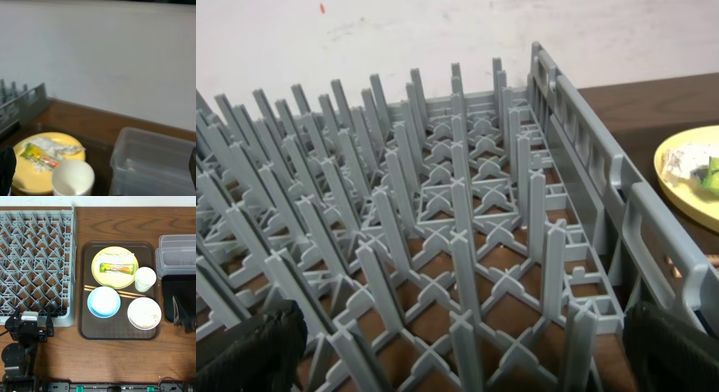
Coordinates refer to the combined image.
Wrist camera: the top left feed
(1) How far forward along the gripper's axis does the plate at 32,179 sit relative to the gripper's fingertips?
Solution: About 20.3cm.
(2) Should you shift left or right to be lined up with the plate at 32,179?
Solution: Left.
